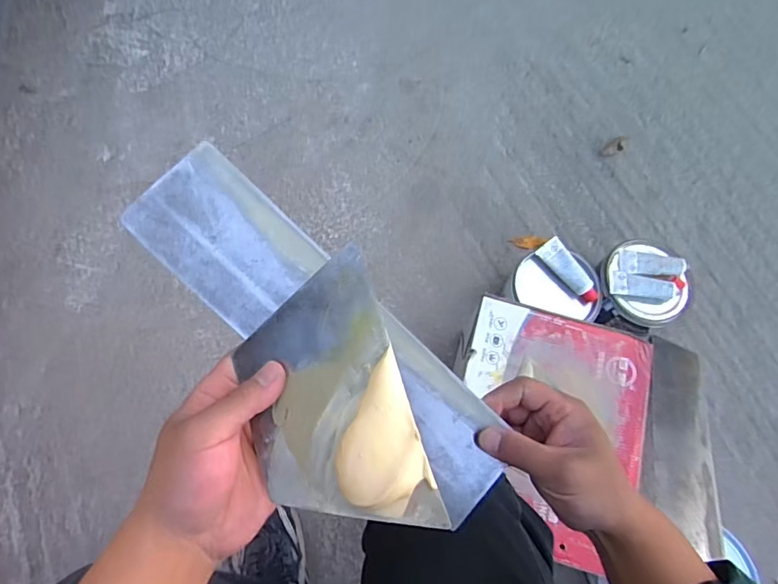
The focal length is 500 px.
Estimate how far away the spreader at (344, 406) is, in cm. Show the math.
Edge pixels: (346, 247), (441, 529)
True span ≈ 18.7 cm
Span in the image = sqrt((441 - 346)^2 + (529 - 247)^2) = 298 px
Depth = focal length * true span / span in the image = 500 * 18.7 / 298 = 31.4 cm
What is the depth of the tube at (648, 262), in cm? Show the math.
Edge pixels: (618, 260), (686, 270)
True span ≈ 11.5 cm
Span in the image = sqrt((686 - 618)^2 + (270 - 260)^2) = 69 px
Depth = focal length * true span / span in the image = 500 * 11.5 / 69 = 83.3 cm
